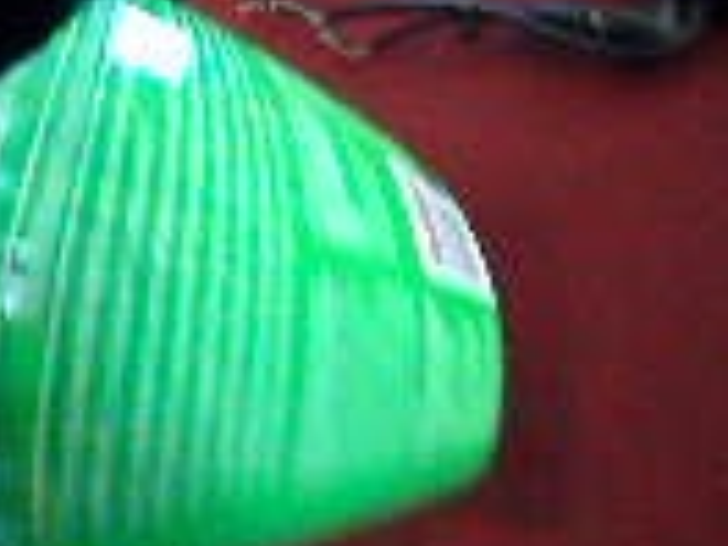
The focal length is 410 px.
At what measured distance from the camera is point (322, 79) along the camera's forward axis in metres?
0.189

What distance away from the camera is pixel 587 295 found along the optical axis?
100 millimetres

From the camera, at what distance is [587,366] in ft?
0.315

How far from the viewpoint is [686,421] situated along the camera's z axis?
78 mm

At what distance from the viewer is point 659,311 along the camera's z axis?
87mm

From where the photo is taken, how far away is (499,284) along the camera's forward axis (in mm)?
117

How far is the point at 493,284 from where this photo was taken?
0.119m

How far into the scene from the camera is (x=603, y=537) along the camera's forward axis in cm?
8.1
